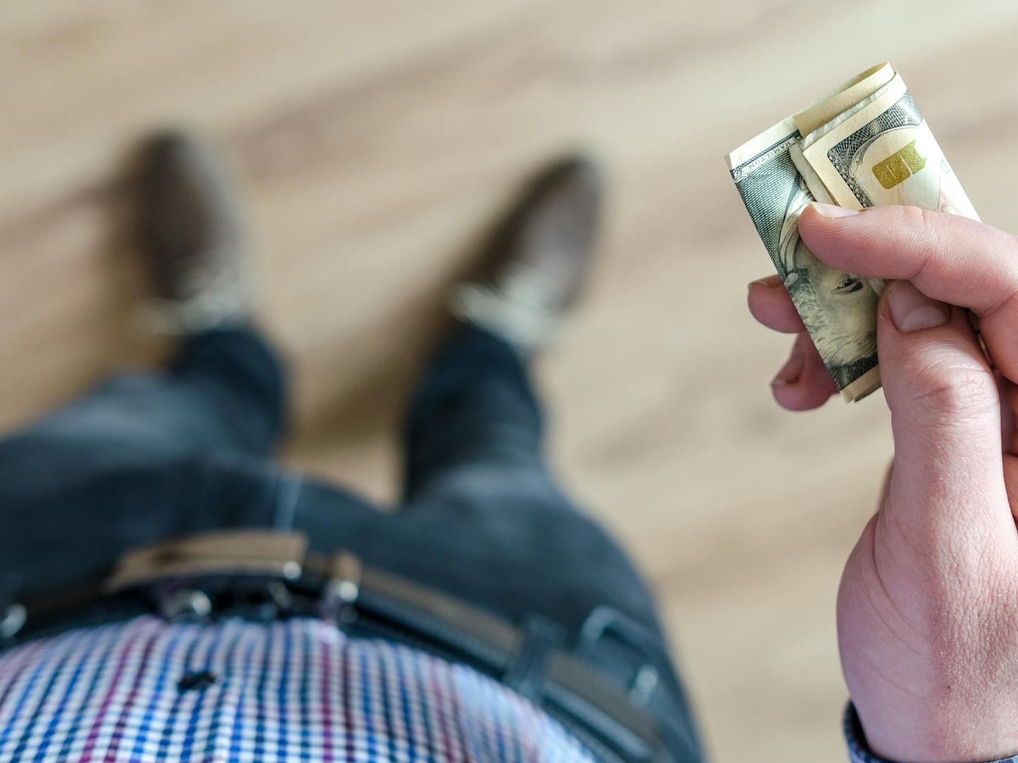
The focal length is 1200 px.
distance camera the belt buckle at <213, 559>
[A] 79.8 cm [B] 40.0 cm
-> B
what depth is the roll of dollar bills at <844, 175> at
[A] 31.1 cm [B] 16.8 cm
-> A
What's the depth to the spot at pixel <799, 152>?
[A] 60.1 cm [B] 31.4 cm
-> B
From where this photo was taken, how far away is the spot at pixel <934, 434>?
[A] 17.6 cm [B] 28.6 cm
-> B
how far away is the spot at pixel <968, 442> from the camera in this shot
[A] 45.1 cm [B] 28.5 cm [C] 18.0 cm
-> B
